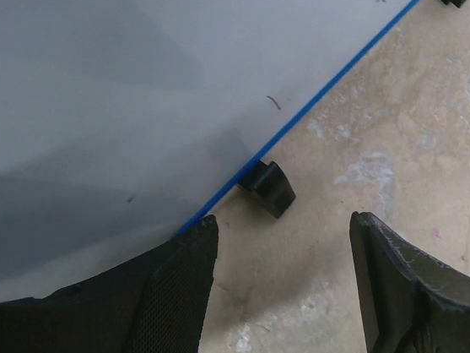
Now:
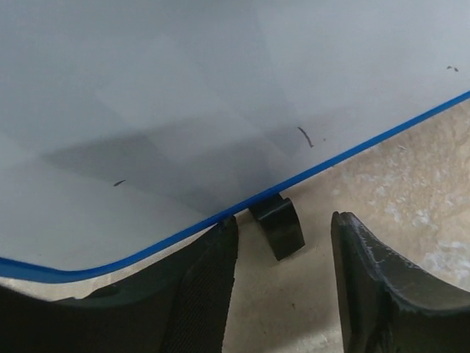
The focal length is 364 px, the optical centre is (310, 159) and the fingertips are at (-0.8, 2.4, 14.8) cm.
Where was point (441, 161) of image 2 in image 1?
[357, 78]
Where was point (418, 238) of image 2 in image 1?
[341, 151]
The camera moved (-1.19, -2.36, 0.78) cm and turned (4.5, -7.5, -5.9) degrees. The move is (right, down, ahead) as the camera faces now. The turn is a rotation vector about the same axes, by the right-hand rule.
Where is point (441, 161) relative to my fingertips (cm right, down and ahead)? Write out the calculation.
Match in image 1: (357, 78)
Lens distortion: small
Without the rotation = (357, 78) rotated by (-4.5, 7.5, 5.9) degrees = (412, 114)
Shift in y = 114 - 161 = -47 px
Pixels from centre = 114 - 159 = -45 px
Depth = (focal length * move down - pixels from centre * move ahead) / shift = (364 * (-2.36) - (-45) * 0.78) / (-47) = (-859.04 - (-35.1)) / (-47) = -823.94 / (-47) = 17.5 cm
Right of the camera = (x - centre x) * depth / focal length = (441 - 310) * 17.5 / 364 = 6.3 cm
Down from the camera = (y - centre y) * depth / focal length = (161 - 159) * 17.5 / 364 = 0.1 cm
From the fingertips = (right, down, depth) - fingertips = (6.3, 0.1, 17.5) - (-0.8, 2.4, 14.8) = (7.1, -2.3, 2.7) cm
If I closed now, would that point be between the fingertips? no
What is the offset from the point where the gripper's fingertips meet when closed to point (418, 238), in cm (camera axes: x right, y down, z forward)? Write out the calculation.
Match in image 1: (341, 151)
Lens distortion: small
Without the rotation = (341, 151) rotated by (-4.5, 7.5, 5.9) degrees = (389, 186)
Shift in y = 186 - 238 = -52 px
Pixels from centre = 186 - 159 = 27 px
Depth = (focal length * move down - pixels from centre * move ahead) / shift = (364 * (-2.36) - 27 * 0.78) / (-52) = (-859.04 - 21.06) / (-52) = -880.1 / (-52) = 16.9 cm
Right of the camera = (x - centre x) * depth / focal length = (418 - 310) * 16.9 / 364 = 5.0 cm
Down from the camera = (y - centre y) * depth / focal length = (238 - 159) * 16.9 / 364 = 3.7 cm
From the fingertips = (right, down, depth) - fingertips = (5.0, 3.7, 16.9) - (-0.8, 2.4, 14.8) = (5.8, 1.3, 2.1) cm
If I closed now, would that point be between the fingertips? no
